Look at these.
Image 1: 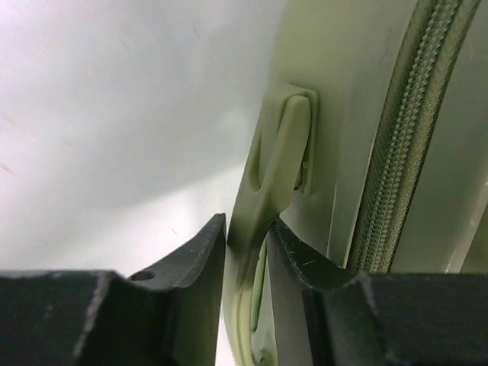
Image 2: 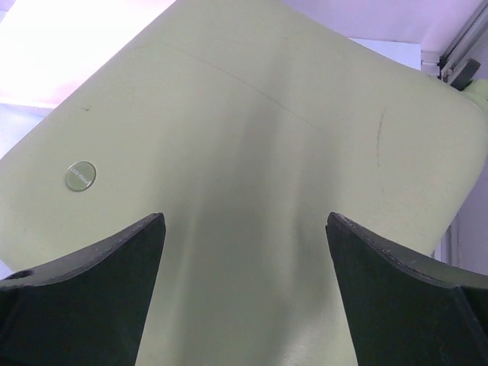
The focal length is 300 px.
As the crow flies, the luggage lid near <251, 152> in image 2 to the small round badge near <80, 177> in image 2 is 5.9 in.
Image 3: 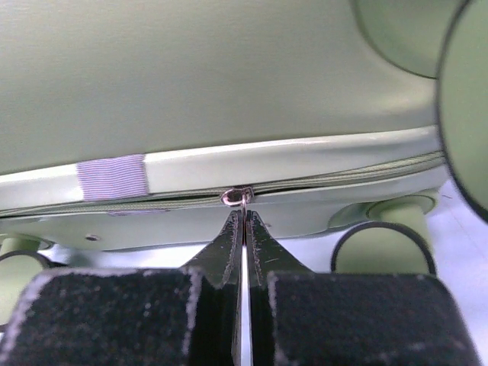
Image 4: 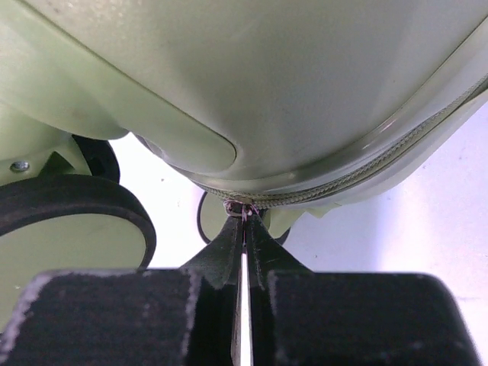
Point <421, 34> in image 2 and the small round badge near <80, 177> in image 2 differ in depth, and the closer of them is the small round badge near <80, 177> in image 2.
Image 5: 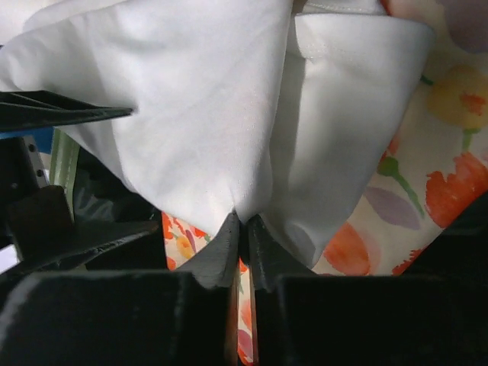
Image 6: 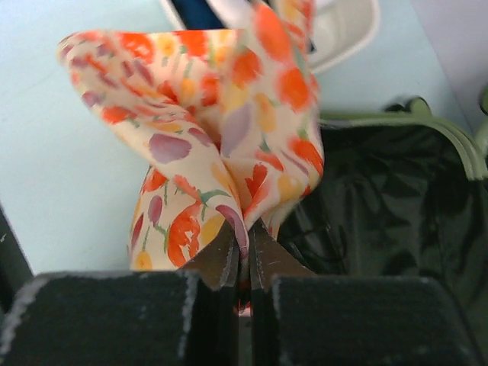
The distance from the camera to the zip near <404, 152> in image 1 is 3.7 in.
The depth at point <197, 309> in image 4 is 1.4 in.
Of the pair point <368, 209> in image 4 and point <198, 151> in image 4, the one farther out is point <368, 209> in image 4.
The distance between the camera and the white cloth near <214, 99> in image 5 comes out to 6.8 in.
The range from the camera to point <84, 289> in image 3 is 1.3 in.
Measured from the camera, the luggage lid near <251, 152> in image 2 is 10.2 in away.
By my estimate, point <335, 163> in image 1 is 4.6 in from the camera.
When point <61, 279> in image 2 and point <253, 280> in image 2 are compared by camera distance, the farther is point <253, 280> in image 2.
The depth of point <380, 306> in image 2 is 3.6 in.
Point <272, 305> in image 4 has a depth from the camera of 1.3 in.
